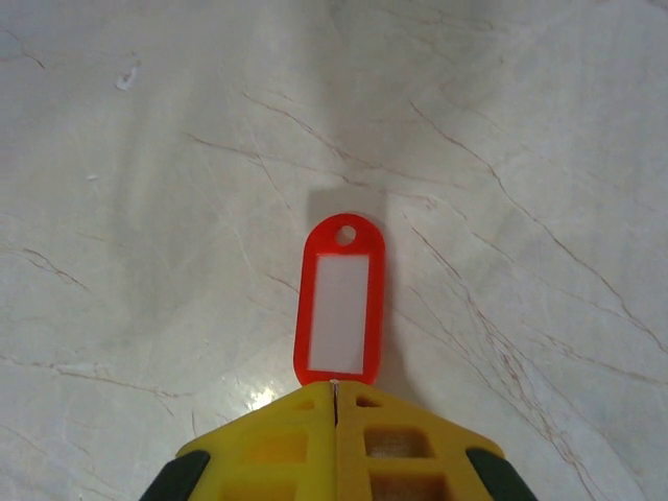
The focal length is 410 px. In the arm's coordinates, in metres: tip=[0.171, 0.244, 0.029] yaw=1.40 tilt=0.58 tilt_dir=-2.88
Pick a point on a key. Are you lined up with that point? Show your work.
Key: pixel (339, 303)
Going straight down, the gripper lands at: (354, 384)
Gap right in the picture: about -0.003 m
Gap up in the picture: about 0.023 m
Picture right, in the arm's axes = (cos(yaw), sin(yaw)) = (cos(1.40), sin(1.40)) = (0.170, 0.985)
Picture up, in the arm's axes = (-sin(yaw), cos(yaw)) = (-0.985, 0.170)
Move = gap right * picture right + gap up * picture up = -0.003 * (0.170, 0.985) + 0.023 * (-0.985, 0.170) = (-0.023, 0.001) m
Goal = tip + move = (0.171, 0.244) + (-0.023, 0.001) = (0.148, 0.245) m
Distance to move = sqrt((-0.023)^2 + 0.001^2) = 0.023 m
Lined up (within 0.02 m)? 0.023 >= 0.02, so no
